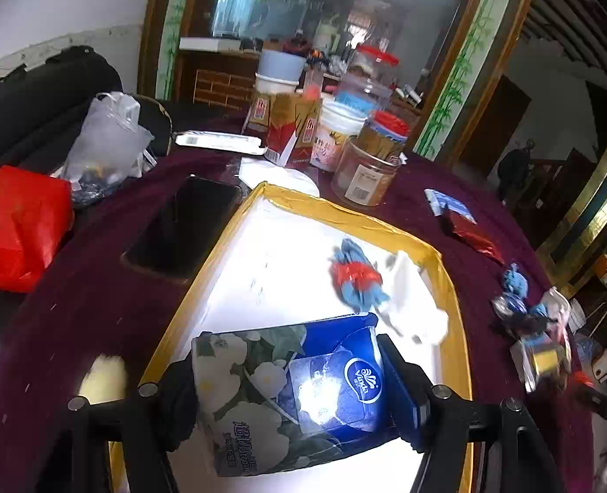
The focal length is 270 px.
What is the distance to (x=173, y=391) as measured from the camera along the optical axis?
0.070 metres

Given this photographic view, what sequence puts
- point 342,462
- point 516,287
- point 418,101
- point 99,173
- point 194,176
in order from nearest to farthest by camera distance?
point 342,462 < point 194,176 < point 516,287 < point 99,173 < point 418,101

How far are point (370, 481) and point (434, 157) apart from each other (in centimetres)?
154.6

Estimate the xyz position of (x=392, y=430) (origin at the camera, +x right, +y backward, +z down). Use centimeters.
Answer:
(3.3, -7.7, 6.6)

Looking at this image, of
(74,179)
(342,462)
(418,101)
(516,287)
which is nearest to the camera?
(342,462)

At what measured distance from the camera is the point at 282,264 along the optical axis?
0.808ft

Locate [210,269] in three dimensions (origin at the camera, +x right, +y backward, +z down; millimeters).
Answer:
(-70, -195, 17)

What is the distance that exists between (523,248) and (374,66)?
58.4 centimetres

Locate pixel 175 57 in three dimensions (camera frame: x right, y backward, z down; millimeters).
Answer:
(-623, -994, -966)

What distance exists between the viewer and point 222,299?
7.99 inches

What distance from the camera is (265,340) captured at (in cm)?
9.2

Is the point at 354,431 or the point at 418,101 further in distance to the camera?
the point at 418,101

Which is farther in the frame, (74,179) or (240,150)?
(74,179)

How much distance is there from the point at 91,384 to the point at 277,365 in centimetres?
12.6

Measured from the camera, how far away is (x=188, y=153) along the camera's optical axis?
1.135 ft

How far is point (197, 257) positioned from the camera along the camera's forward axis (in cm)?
22.8

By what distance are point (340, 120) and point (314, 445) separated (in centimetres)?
40.5

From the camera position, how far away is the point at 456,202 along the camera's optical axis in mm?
507

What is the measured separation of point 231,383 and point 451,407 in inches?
2.88

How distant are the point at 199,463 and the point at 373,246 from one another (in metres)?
0.268

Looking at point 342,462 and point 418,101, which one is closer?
point 342,462

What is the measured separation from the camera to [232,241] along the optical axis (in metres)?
0.236

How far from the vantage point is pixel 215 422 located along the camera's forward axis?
7.2 cm
